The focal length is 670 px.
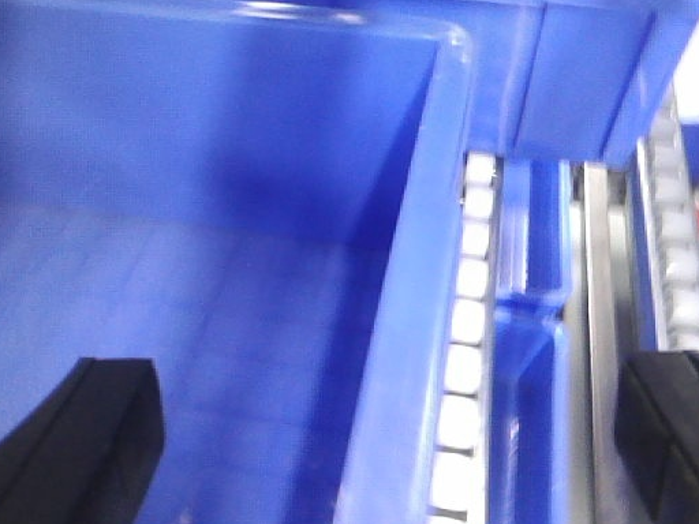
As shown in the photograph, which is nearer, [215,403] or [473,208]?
[215,403]

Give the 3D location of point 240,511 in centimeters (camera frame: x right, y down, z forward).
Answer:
(-5.5, 12.7, 35.8)

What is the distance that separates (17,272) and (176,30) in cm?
20.0

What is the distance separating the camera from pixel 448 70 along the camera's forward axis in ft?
0.992

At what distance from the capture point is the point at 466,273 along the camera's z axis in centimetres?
45.9

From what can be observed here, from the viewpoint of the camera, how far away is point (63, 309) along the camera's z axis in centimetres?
43.4

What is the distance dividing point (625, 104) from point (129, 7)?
0.331m

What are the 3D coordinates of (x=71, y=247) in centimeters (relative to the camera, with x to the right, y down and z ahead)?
(-18.5, -1.0, 46.2)

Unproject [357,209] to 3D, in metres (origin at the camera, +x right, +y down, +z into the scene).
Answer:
(0.005, -0.034, 0.433)

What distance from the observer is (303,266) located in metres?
0.449

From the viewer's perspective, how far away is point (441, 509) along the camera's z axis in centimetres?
36.9

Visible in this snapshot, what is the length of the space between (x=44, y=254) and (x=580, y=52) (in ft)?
1.253

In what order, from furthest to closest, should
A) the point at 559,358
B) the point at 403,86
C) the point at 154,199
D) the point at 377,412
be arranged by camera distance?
the point at 559,358, the point at 154,199, the point at 403,86, the point at 377,412

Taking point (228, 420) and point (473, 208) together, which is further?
point (473, 208)

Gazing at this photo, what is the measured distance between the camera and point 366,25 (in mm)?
339

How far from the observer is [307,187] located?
16.86 inches

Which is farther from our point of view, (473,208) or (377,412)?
(473,208)

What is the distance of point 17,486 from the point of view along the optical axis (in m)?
0.088

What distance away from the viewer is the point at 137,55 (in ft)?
1.248

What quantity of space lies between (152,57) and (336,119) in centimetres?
10.9

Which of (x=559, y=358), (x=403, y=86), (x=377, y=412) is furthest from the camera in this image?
(x=559, y=358)

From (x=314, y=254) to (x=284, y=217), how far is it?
3.2 cm
